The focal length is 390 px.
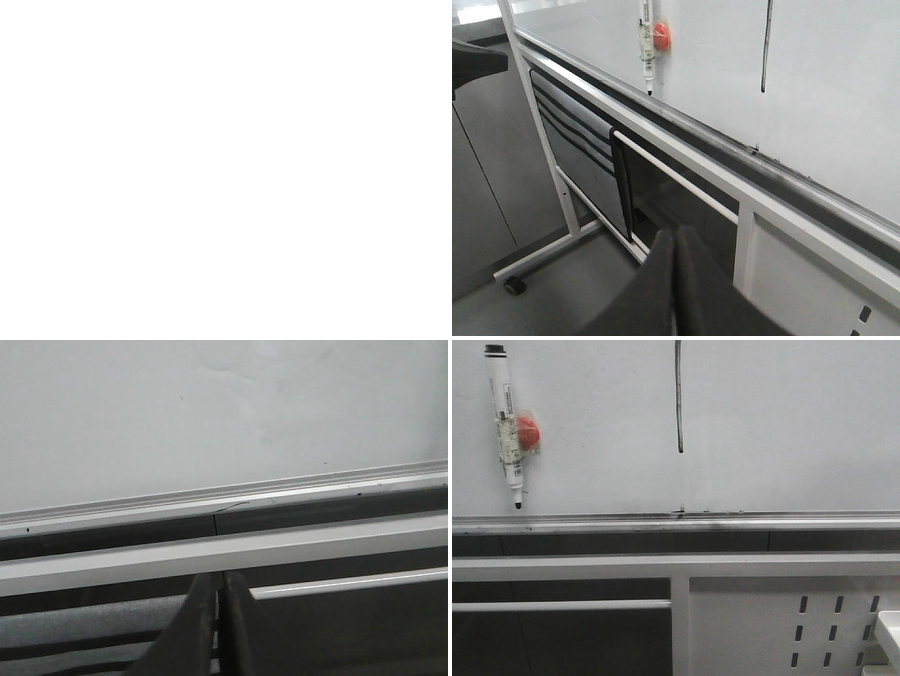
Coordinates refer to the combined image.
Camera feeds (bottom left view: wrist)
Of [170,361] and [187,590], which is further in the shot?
[187,590]

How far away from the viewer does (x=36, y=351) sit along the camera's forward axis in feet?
0.615

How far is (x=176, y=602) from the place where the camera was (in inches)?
11.77

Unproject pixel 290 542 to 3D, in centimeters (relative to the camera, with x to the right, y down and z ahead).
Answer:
(4.4, 2.3, 25.7)

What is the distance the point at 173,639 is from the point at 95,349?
0.159 meters

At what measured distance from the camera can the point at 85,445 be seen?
0.716ft

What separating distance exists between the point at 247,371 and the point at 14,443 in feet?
0.441

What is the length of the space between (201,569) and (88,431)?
0.117m

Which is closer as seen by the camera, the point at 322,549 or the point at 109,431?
the point at 109,431

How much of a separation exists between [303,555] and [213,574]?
0.205ft

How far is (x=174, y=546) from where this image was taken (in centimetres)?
26.3

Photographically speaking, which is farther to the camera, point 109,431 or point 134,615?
point 134,615

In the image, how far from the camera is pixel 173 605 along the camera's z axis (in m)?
0.301

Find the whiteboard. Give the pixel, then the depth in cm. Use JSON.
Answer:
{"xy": [203, 404], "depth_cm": 20.8}

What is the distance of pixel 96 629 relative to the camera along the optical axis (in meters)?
0.314

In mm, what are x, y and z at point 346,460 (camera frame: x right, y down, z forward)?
(74, -29, 235)

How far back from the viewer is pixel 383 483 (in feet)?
0.810

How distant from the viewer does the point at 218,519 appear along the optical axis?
25.6cm
